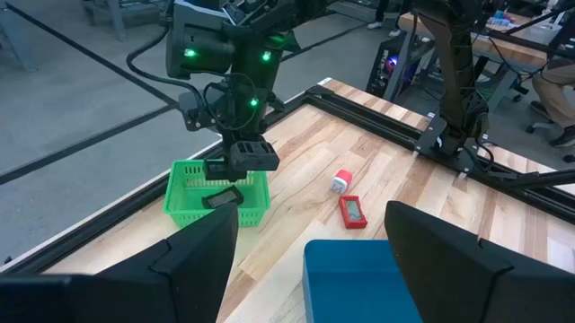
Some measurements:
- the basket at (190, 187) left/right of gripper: left
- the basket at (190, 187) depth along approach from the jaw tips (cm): 37.2
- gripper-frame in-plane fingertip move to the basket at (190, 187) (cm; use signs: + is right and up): [-18.6, -16.0]
